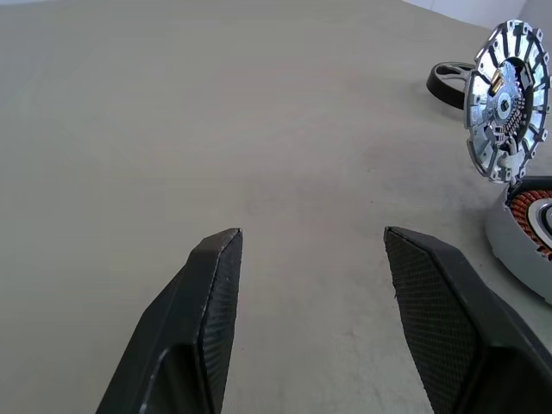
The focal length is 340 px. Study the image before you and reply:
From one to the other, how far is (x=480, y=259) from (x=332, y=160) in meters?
0.114

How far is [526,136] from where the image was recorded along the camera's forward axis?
21.0 cm

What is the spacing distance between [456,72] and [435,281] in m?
0.345

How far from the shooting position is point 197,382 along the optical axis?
0.063 m

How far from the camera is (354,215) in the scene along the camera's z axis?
8.32 inches

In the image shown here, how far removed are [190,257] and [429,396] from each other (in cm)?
6.2

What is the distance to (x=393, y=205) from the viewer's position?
0.728 feet

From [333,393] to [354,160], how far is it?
0.532 ft

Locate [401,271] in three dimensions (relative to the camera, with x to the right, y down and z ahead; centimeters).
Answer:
(3.4, 1.7, 9.3)

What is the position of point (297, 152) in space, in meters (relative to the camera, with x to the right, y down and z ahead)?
(0.016, -0.041, 0.252)

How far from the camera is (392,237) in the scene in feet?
0.328

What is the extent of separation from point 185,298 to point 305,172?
0.179 meters

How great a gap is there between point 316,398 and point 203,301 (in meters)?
0.097

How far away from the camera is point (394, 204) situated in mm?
222

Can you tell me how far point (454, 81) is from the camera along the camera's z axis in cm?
34.2

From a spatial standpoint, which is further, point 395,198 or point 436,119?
point 436,119

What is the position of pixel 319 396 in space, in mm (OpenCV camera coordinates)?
(18, 77, 137)

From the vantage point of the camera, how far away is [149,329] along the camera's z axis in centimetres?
6.3

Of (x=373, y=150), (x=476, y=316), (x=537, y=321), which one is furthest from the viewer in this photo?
(x=373, y=150)

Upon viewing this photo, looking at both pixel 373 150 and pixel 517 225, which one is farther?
pixel 373 150

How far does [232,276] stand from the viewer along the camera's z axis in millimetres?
87

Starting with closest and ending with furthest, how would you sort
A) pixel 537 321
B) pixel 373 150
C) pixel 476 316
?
1. pixel 476 316
2. pixel 537 321
3. pixel 373 150
